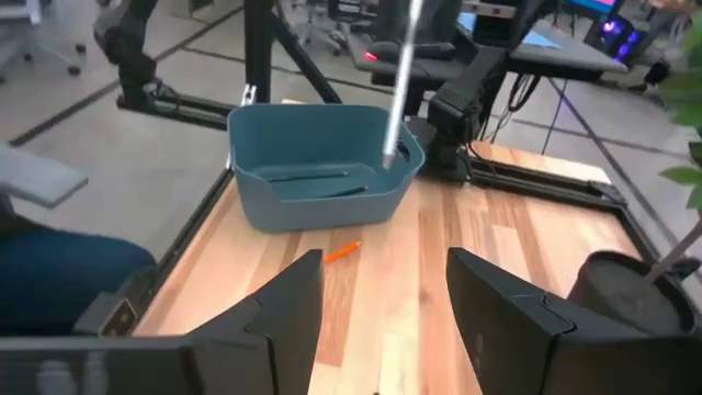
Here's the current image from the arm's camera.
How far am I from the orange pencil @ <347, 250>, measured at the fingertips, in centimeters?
I estimate 41.6 centimeters.
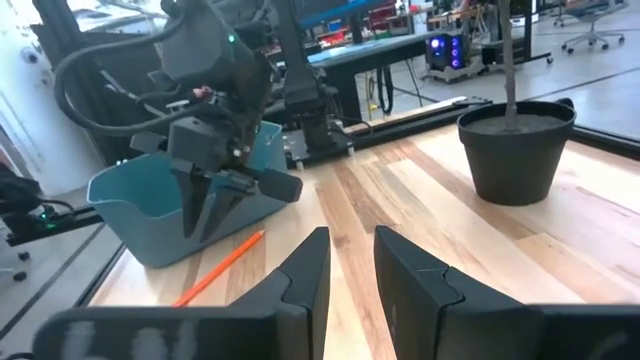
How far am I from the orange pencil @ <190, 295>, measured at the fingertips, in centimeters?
I estimate 33.2 centimeters.
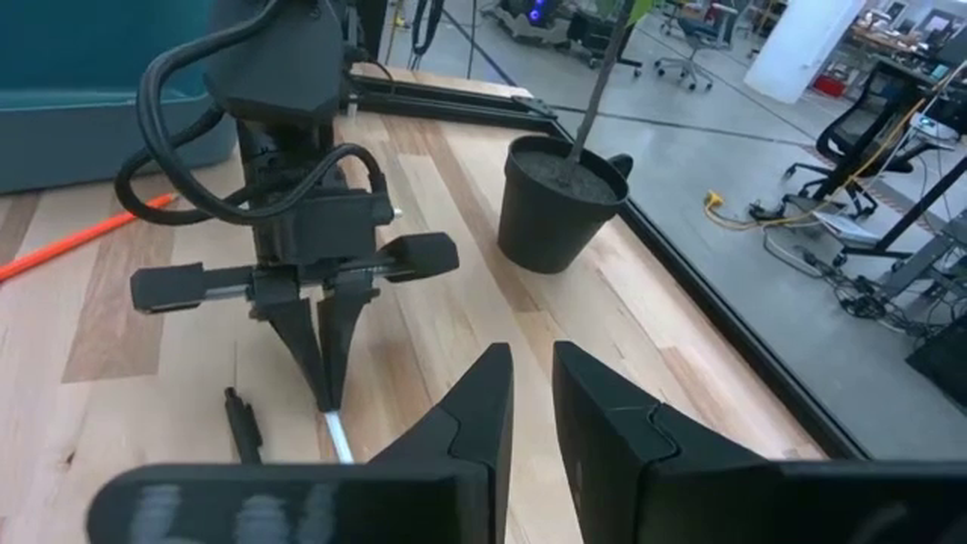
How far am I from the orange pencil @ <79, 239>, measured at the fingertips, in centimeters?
I estimate 39.3 centimeters.
